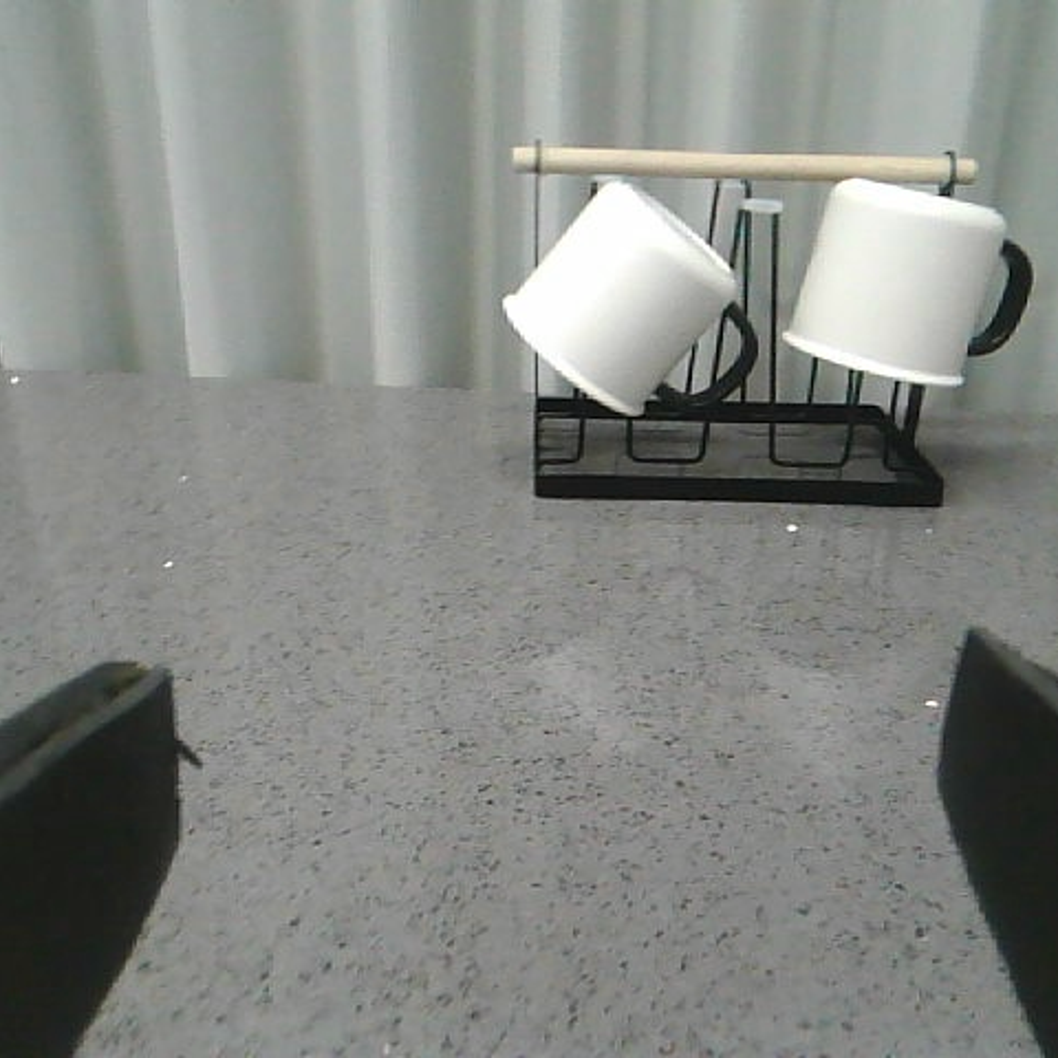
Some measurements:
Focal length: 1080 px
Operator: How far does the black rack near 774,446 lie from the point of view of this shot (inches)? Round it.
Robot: The camera is 26 inches from the black rack near 774,446.
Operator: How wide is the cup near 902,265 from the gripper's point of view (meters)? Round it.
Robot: Around 0.09 meters across.
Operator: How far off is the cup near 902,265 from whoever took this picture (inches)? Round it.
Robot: 20 inches.
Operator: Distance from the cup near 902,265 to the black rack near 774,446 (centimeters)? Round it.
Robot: That's roughly 18 centimeters.
